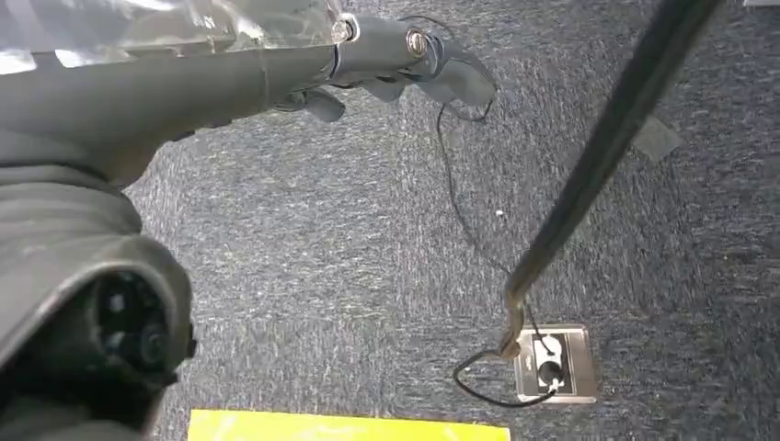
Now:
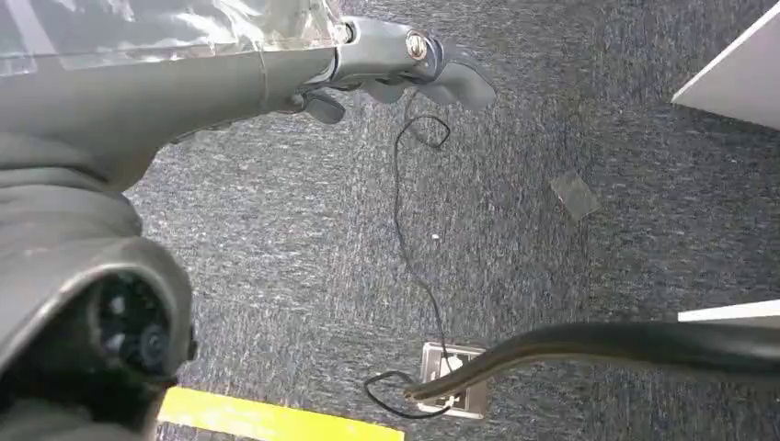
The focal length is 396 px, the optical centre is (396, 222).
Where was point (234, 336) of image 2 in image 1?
[312, 353]
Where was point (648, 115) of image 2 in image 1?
[718, 27]
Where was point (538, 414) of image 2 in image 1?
[663, 388]
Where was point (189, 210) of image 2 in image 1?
[249, 237]
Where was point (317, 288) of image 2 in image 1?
[386, 290]
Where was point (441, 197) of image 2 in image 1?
[497, 170]
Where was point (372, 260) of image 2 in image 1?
[438, 250]
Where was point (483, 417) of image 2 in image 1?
[596, 400]
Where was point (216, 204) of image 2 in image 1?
[273, 226]
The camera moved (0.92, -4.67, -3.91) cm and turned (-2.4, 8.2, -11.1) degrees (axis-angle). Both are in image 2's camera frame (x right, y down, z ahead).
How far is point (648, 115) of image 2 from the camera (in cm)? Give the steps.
Same point in image 1: (718, 27)
Lens distortion: small
Without the rotation = (718, 27) rotated by (2.4, -8.2, 11.1) degrees = (667, 83)
Disparity in y = 83 - 115 = -32 px
Pixels from centre = 83 - 222 = -139 px
Depth = (focal length * move down - pixels from centre * move ahead) / disparity = (396 * (-4.67) - (-139) * (-3.91)) / (-32) = (-1849.32 - 543.49) / (-32) = -2392.81 / (-32) = 74.8 cm
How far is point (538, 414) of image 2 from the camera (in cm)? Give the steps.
Same point in image 1: (663, 388)
Lens distortion: small
Without the rotation = (663, 388) rotated by (2.4, -8.2, 11.1) degrees = (553, 396)
Disparity in y = 396 - 414 = -18 px
Pixels from centre = 396 - 222 = 174 px
Depth = (focal length * move down - pixels from centre * move ahead) / disparity = (396 * (-4.67) - 174 * (-3.91)) / (-18) = (-1849.32 - (-680.34)) / (-18) = -1168.98 / (-18) = 64.9 cm
